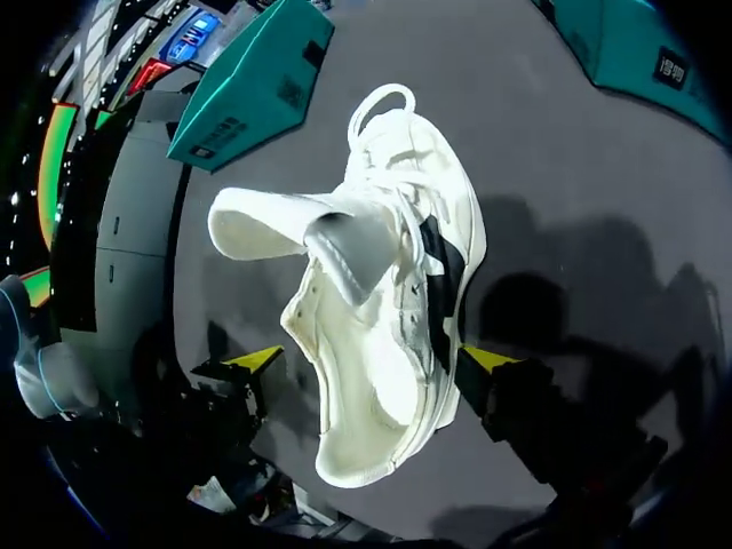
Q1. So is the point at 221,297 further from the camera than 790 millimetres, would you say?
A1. nope

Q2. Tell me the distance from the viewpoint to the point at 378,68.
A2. about 25.7 centimetres

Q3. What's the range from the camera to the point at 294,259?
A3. about 29.7 centimetres

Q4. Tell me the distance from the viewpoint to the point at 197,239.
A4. about 51.4 centimetres

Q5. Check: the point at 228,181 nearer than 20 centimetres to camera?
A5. nope

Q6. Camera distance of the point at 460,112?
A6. about 19.8 centimetres

